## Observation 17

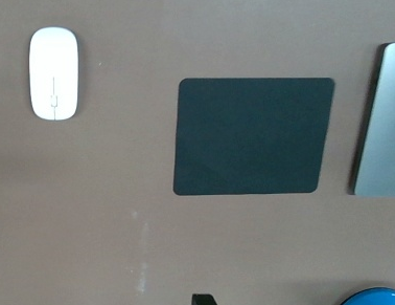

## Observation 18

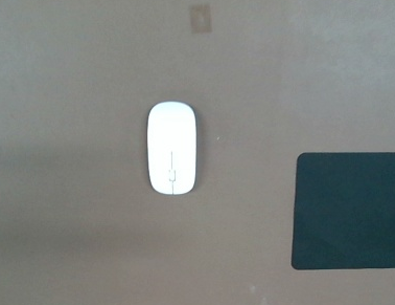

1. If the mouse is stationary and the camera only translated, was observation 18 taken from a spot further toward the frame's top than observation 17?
yes
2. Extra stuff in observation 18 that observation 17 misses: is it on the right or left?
left
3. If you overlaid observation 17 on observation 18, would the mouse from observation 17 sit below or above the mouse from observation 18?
above
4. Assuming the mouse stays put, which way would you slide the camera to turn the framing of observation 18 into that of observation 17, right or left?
right
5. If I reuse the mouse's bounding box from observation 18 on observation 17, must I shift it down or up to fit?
up
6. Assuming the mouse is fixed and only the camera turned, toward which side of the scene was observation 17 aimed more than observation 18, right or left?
right
